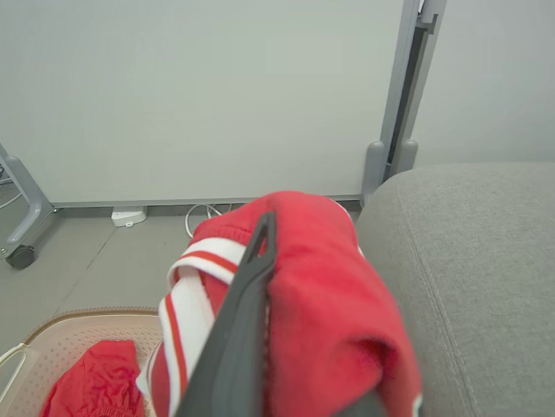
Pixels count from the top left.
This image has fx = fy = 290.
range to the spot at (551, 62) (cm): 51.8
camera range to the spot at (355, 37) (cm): 52.1
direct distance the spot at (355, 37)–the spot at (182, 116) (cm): 39.7
